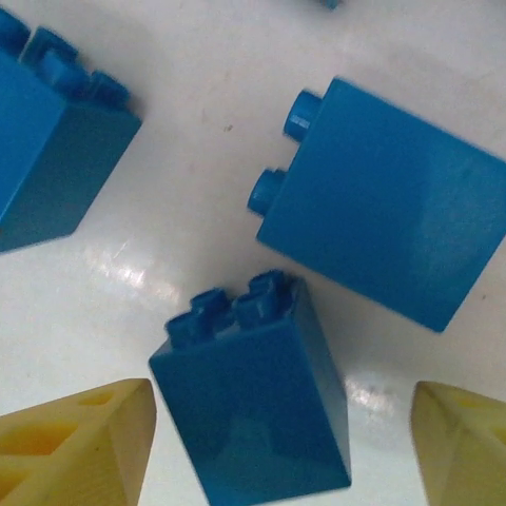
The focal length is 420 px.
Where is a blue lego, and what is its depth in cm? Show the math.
Pixel: (387, 205)
Endpoints: (294, 157), (490, 256)
Apparent size = √((490 - 294)² + (256 - 157)²) = 220 px
Physical size ≈ 3.8 cm
Distance = focal length × physical size / apparent size = 420 × 3.8 / 220 = 7.3 cm
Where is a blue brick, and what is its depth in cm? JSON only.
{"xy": [244, 369], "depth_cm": 8.1}
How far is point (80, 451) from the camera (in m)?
0.063
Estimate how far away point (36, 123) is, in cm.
7.6
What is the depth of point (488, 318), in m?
0.104
